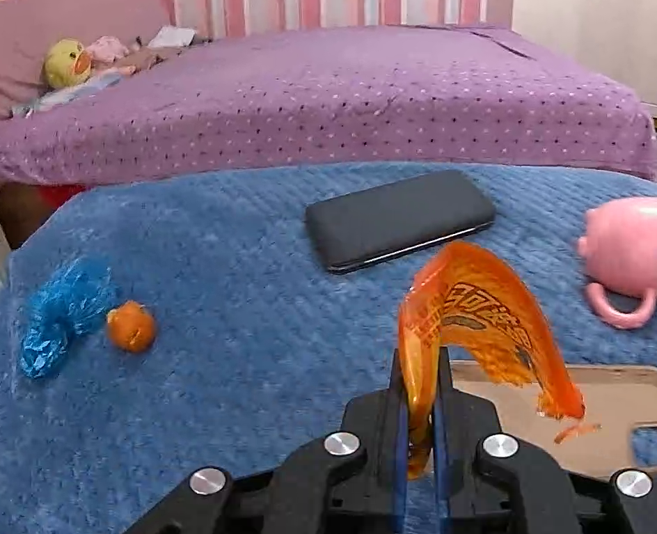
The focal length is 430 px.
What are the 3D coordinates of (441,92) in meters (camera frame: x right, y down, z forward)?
(0.243, -0.394, 0.890)

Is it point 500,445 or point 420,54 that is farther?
point 420,54

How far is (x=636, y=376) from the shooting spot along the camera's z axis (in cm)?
20.6

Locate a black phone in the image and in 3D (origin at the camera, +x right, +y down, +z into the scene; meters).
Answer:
(399, 221), at (0.058, -0.038, 0.349)

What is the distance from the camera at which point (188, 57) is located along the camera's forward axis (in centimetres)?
181.9

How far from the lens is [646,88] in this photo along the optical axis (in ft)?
6.22

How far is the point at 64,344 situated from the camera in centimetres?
27.3

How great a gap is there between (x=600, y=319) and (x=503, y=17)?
2.42 m

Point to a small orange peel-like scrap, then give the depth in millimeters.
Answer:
(130, 327), 275 millimeters

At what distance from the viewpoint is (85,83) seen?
4.983 ft

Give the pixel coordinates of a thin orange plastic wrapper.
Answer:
(483,335)

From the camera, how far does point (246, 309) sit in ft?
1.01

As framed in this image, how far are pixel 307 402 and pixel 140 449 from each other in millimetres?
106

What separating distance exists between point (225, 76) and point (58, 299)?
1107 millimetres

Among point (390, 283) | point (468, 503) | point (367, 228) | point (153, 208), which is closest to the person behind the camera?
point (468, 503)

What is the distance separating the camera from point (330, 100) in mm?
930

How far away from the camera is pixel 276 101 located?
37.39 inches

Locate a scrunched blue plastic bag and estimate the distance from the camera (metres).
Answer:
(65, 314), 0.273 metres

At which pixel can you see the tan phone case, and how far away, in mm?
(629, 405), 194 mm

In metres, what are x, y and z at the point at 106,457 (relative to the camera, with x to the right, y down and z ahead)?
(-0.138, 0.110, 0.214)

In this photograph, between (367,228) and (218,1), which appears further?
(218,1)

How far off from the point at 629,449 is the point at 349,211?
277 mm
